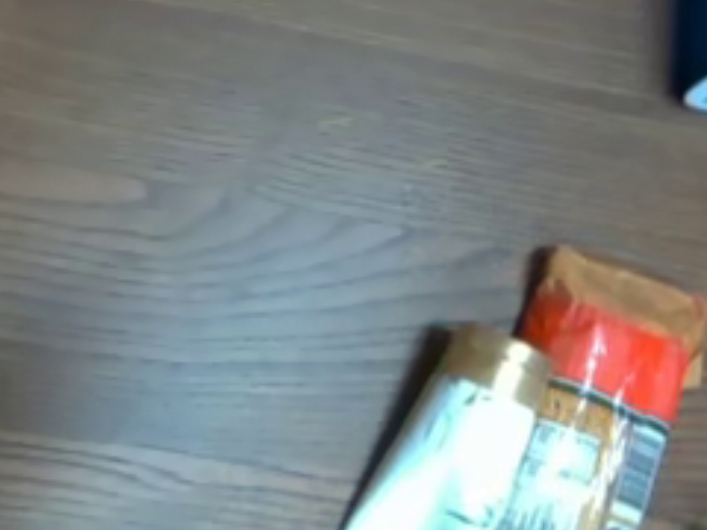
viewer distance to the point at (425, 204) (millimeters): 495
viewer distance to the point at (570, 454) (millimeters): 464
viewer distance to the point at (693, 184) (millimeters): 547
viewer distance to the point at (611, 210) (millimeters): 529
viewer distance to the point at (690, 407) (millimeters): 531
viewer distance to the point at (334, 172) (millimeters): 481
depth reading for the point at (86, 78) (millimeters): 446
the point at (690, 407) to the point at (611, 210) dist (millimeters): 112
